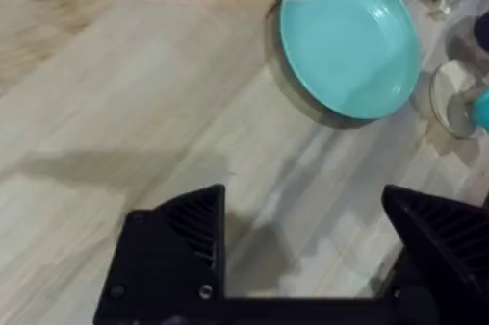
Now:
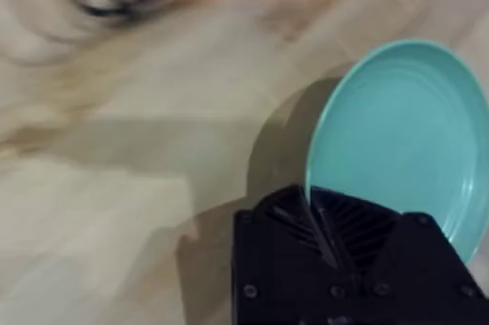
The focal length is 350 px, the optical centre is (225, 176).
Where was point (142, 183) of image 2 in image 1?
[122, 75]
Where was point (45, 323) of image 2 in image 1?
[69, 168]
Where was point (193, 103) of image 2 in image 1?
[150, 20]
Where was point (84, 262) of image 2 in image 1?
[89, 128]
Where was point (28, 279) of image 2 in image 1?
[53, 140]
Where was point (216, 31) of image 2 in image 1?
out of view
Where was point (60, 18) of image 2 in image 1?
out of view
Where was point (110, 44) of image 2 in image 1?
out of view
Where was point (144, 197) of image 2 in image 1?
[125, 85]
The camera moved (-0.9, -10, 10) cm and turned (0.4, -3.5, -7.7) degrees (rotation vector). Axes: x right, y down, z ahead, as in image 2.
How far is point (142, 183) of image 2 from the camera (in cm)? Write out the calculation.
Match in image 1: (122, 75)
Lens distortion: small
Without the rotation = (122, 75) rotated by (-0.4, 3.5, 7.7) degrees = (159, 68)
Shift in y = 68 - 183 = -115 px
Pixels from centre = 68 - 176 = -108 px
Depth = (focal length × move down - pixels from centre × move ahead) / shift = (350 × (-10) - (-108) × 10) / (-115) = (-3500 - (-1080)) / (-115) = -2420 / (-115) = 21.0 cm
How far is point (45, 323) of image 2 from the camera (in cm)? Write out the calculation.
Match in image 1: (69, 168)
Lens distortion: small
Without the rotation = (69, 168) rotated by (-0.4, 3.5, 7.7) degrees = (96, 152)
Shift in y = 152 - 323 = -171 px
Pixels from centre = 152 - 176 = -24 px
Depth = (focal length × move down - pixels from centre × move ahead) / shift = (350 × (-10) - (-24) × 10) / (-171) = (-3500 - (-240)) / (-171) = -3260 / (-171) = 19.1 cm
